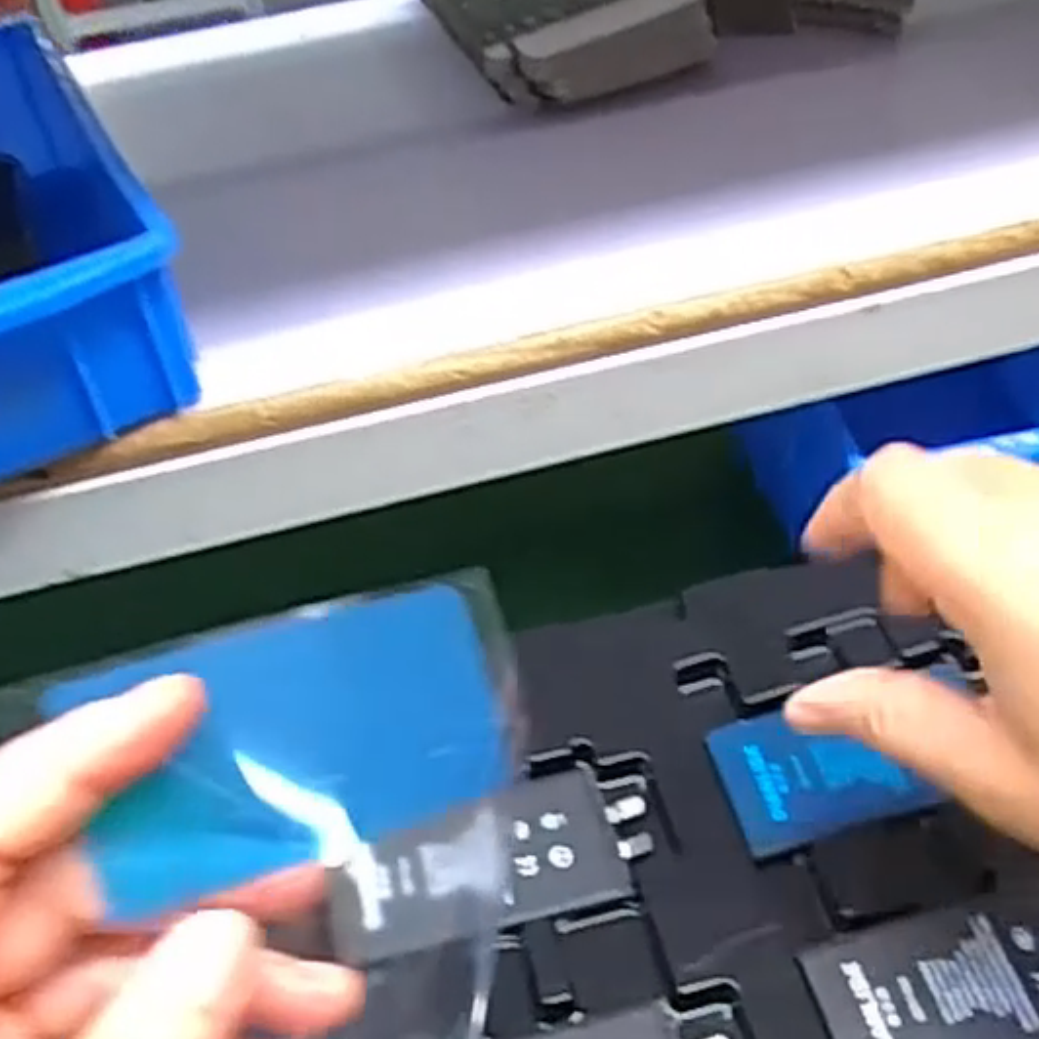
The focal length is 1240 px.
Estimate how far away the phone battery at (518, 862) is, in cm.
35.6
